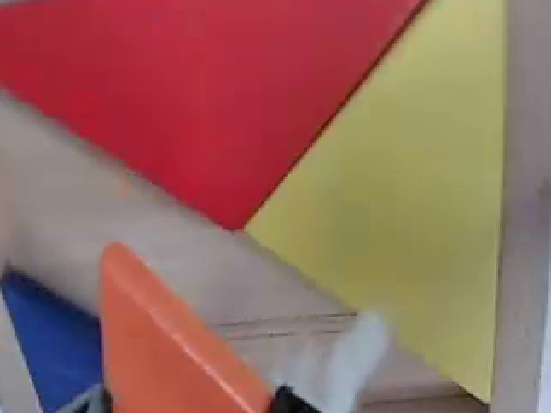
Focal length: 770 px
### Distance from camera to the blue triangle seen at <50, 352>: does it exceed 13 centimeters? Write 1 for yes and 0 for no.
1

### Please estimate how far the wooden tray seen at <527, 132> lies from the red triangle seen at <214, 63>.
about 6.0 centimeters

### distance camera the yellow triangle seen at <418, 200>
about 15.7 centimeters

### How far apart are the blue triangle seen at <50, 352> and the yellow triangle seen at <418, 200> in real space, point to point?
about 8.6 centimeters

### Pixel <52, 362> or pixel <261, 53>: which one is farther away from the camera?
pixel <52, 362>

